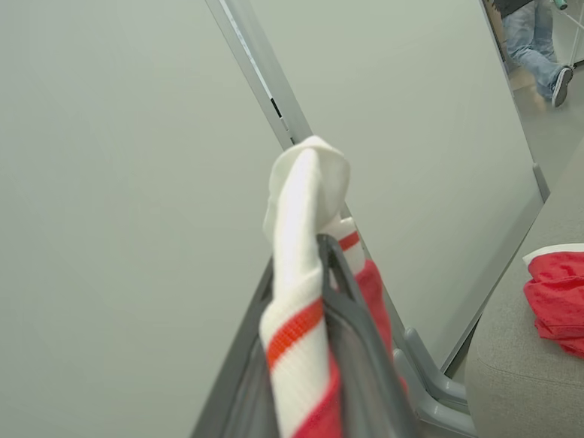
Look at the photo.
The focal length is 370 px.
What is the direct line distance between pixel (4, 300) and pixel (92, 422)? Answer in centimetres. Just the number.
19.0
If I drew a straight line from pixel (528, 324) to pixel (76, 95), how long would it be? Answer in centimetres. Just the number.
71.7
How far away does pixel (46, 54) sit from the point where this was shot? Answer in centimetres. Just the number.
46.9
For my depth test, please say which of pixel (92, 422) and pixel (248, 279) is the farther object.
pixel (248, 279)
How much is the distance from pixel (46, 54) to pixel (248, 279)? Answer in centimetres. Just the number.
42.6
Pixel (528, 324) is how far from the camera? Answer in centimetres. Just the number.
53.2
Guess how far pixel (4, 300) is from the lens. Answer in centimetres. Just the number.
42.0
